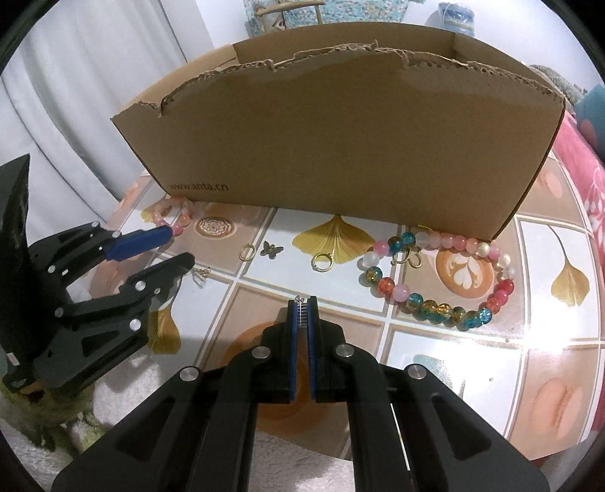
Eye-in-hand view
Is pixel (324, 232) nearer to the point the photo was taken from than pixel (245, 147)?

No.

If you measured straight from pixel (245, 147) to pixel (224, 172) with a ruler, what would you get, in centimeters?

3.7

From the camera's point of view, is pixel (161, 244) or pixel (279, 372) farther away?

pixel (161, 244)

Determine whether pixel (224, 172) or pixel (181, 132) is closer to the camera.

pixel (181, 132)

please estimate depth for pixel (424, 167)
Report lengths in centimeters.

9.9

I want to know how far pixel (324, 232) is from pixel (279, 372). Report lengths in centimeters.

10.3

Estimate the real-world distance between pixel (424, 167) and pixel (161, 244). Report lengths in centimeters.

19.4

